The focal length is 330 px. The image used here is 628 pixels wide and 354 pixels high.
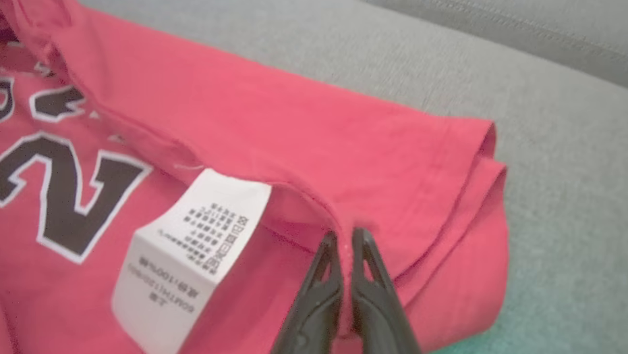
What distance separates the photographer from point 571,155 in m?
0.164

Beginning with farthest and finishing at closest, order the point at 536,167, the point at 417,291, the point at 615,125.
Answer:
the point at 615,125 → the point at 536,167 → the point at 417,291

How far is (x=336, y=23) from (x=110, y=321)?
0.737ft

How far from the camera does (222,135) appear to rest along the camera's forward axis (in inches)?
5.80

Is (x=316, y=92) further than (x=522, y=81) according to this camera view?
No

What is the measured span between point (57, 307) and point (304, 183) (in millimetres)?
93

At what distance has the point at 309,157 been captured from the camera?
0.148 metres

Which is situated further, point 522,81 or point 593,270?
point 522,81

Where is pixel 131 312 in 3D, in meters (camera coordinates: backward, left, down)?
(-0.101, 0.055, 0.041)

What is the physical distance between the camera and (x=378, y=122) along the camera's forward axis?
159mm

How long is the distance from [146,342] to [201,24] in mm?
203

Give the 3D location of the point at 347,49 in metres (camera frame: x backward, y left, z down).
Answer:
(-0.222, -0.022, -0.082)

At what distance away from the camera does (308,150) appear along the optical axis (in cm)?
15.1

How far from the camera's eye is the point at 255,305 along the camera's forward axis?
4.36 inches

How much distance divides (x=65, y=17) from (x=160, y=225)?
15.5 centimetres

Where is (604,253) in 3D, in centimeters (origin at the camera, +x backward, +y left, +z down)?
(-12.7, -12.4, 3.2)

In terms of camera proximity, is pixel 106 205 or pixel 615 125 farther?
pixel 615 125

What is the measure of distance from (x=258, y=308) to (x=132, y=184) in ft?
0.242

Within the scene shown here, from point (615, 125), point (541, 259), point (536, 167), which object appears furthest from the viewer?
point (615, 125)

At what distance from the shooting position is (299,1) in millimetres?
273

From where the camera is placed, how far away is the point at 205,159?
0.404 feet

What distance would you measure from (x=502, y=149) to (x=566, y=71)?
12.8cm

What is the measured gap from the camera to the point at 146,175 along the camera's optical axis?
14.1 cm
